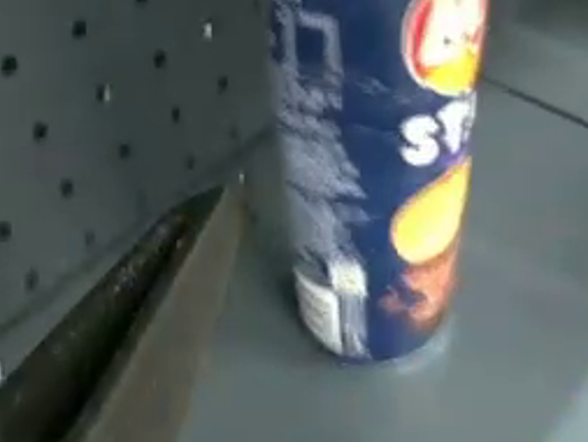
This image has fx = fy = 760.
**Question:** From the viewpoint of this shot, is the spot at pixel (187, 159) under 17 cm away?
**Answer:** nope

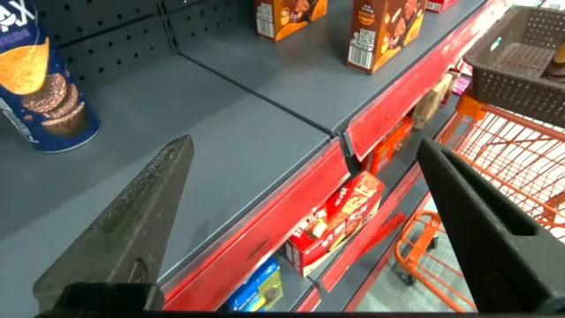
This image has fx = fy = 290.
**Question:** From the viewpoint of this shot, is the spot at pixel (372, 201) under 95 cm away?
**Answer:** yep

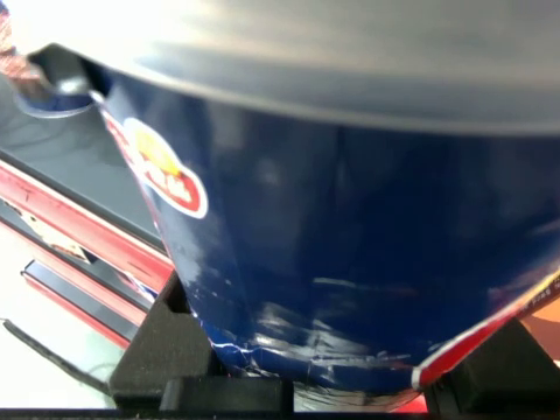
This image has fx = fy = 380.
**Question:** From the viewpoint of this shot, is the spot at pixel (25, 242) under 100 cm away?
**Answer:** yep

